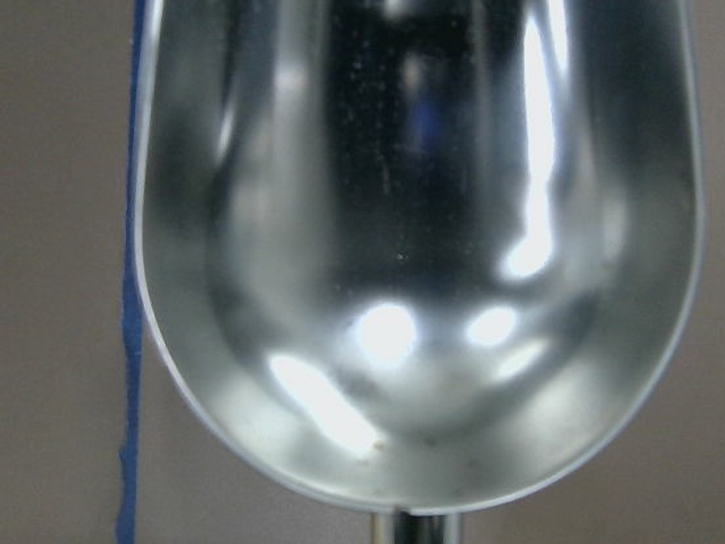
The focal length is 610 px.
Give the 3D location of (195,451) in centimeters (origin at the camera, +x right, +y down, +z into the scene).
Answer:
(-8.2, 8.9, 29.8)

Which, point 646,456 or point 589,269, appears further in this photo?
point 646,456

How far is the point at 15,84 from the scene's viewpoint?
24.1 cm

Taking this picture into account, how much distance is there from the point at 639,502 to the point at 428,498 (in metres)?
0.270

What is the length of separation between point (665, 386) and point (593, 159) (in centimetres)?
21.4

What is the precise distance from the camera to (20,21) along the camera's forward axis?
0.770 feet

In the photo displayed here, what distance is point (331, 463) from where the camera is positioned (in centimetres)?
12.3

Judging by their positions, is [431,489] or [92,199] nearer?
[431,489]

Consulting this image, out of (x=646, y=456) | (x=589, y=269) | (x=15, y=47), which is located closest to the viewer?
(x=589, y=269)

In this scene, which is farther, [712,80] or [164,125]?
[712,80]

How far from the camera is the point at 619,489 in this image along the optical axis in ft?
1.080

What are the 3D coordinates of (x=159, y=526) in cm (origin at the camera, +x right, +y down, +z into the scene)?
(-10.5, 13.1, 30.9)

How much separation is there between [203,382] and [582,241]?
0.298 feet

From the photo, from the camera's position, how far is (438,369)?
13.8 centimetres

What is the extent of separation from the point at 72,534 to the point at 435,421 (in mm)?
260

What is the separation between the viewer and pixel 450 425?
13.2 cm

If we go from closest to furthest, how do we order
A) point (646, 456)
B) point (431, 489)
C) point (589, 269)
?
point (431, 489)
point (589, 269)
point (646, 456)

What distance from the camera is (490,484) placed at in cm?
12.3

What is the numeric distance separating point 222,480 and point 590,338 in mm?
227

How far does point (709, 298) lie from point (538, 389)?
21.0 centimetres

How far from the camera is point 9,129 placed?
246mm

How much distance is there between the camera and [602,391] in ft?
0.430

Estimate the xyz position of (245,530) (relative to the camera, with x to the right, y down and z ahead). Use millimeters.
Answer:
(-61, 135, 315)
